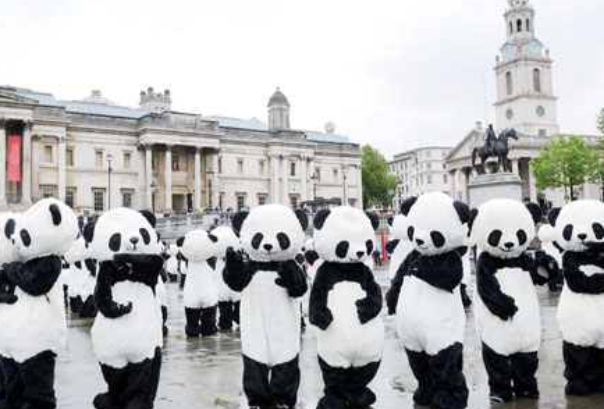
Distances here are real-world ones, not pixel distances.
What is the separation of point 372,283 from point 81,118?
53297 mm

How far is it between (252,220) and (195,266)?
18.9 ft

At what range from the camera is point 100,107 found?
62453 millimetres

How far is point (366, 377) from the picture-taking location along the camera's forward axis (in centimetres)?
664

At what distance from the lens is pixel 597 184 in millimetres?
77608

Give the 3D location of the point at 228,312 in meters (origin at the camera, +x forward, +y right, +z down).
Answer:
(13.10, -1.55, 2.28)

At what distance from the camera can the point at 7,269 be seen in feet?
21.8

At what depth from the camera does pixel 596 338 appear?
6.98m

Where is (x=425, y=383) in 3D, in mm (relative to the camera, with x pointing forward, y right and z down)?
(6737, 1315, 1913)

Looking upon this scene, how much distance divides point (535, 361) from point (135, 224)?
4613mm

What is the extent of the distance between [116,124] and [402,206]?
2088 inches

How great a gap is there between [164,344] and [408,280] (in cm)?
617

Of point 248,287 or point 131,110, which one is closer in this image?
point 248,287

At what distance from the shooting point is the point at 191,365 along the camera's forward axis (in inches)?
370

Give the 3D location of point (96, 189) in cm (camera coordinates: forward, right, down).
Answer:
(5605, -1883, -134)

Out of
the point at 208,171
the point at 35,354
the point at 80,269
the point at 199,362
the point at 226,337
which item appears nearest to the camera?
the point at 35,354

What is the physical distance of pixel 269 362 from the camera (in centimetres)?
676

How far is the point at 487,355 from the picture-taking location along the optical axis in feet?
22.7

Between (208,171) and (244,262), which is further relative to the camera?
(208,171)

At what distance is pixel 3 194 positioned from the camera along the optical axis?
47.9 metres

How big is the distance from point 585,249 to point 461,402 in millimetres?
2319

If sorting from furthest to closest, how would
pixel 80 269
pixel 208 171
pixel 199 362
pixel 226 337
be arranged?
pixel 208 171
pixel 80 269
pixel 226 337
pixel 199 362

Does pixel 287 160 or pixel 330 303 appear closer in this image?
pixel 330 303
